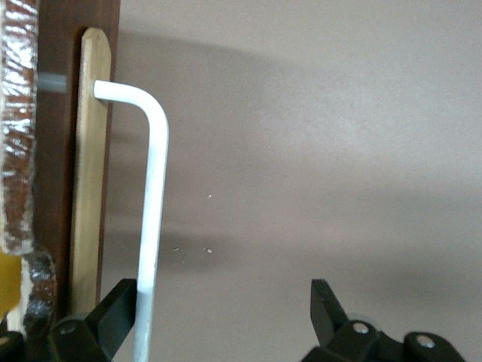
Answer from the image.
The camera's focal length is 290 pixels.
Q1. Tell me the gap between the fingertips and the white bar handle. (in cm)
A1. 12 cm, roughly.

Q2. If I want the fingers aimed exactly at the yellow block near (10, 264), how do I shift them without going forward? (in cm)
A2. 8 cm to the left and 3 cm up to line up with the yellow block near (10, 264).

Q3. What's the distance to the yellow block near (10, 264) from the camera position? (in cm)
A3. The depth is 11 cm.

